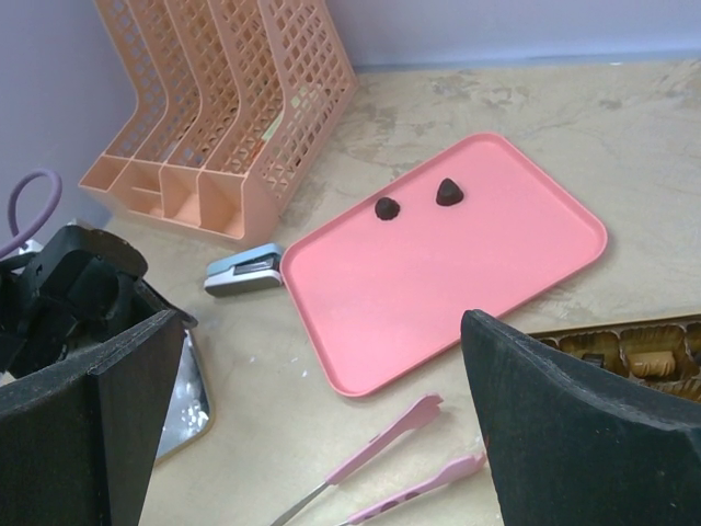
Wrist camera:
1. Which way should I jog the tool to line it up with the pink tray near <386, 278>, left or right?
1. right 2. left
1
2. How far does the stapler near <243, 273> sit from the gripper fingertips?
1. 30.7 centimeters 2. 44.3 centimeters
2
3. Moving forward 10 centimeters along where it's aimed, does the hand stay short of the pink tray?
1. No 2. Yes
2
